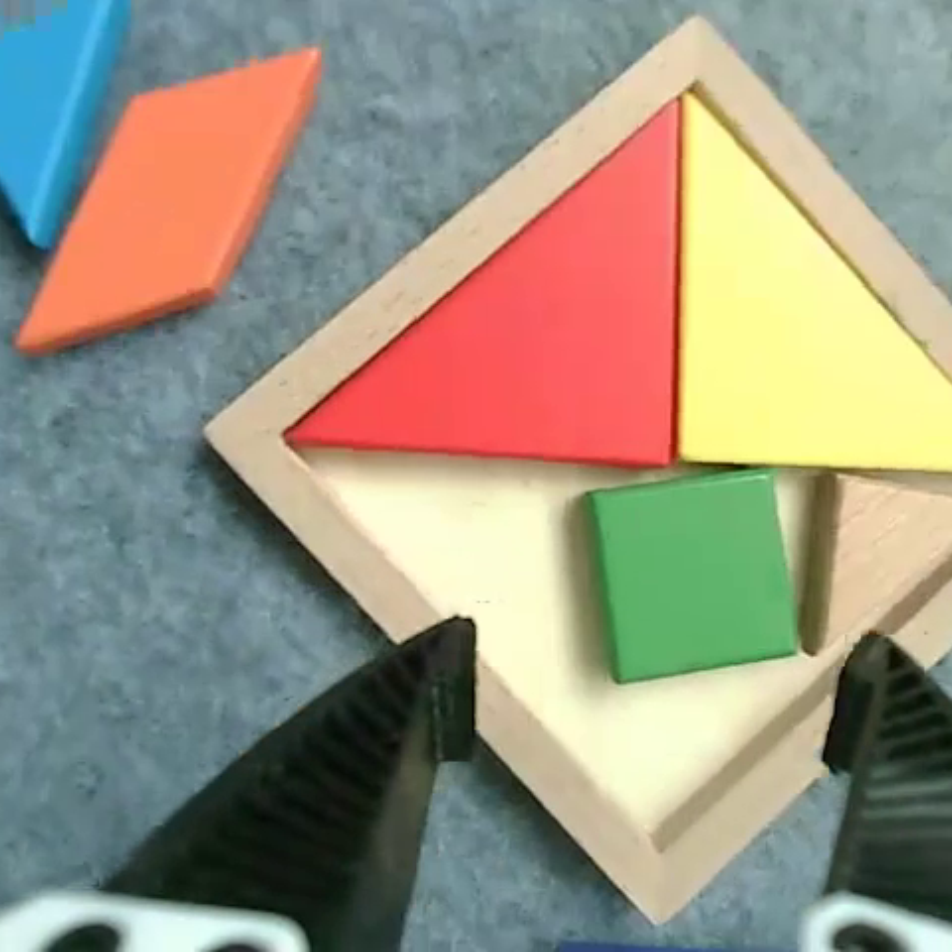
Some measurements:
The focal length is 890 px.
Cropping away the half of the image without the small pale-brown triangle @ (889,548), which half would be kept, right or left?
right

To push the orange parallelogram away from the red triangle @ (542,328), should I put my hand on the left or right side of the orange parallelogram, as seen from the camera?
right

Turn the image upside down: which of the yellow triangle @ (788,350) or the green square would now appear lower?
the yellow triangle

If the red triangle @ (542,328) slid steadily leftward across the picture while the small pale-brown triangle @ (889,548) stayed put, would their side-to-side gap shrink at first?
no

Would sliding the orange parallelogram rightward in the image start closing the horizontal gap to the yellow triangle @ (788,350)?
yes

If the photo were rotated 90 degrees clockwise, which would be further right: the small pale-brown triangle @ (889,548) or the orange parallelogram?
the orange parallelogram

